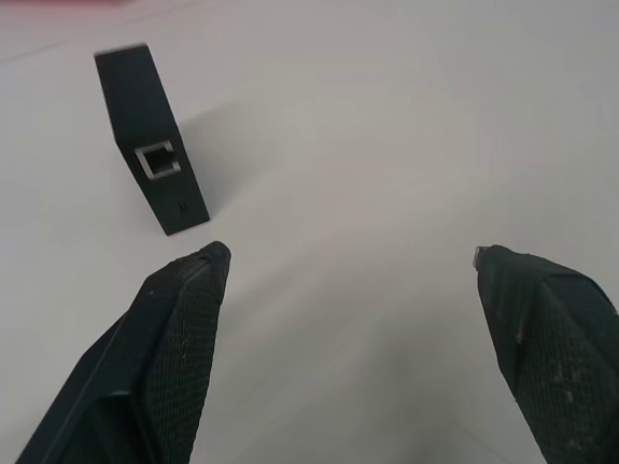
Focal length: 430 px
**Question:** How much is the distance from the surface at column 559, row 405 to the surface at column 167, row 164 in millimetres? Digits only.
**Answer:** 130

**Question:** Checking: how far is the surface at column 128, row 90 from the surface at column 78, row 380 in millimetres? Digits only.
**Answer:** 113

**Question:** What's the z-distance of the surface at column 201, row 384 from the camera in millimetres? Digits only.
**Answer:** 83

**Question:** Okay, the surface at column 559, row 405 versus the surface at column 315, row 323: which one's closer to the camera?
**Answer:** surface at column 559, row 405

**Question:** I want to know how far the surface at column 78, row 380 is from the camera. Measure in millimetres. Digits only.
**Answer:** 61

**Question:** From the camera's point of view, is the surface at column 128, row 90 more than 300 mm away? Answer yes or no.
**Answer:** No.

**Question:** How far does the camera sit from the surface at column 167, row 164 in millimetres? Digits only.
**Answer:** 147

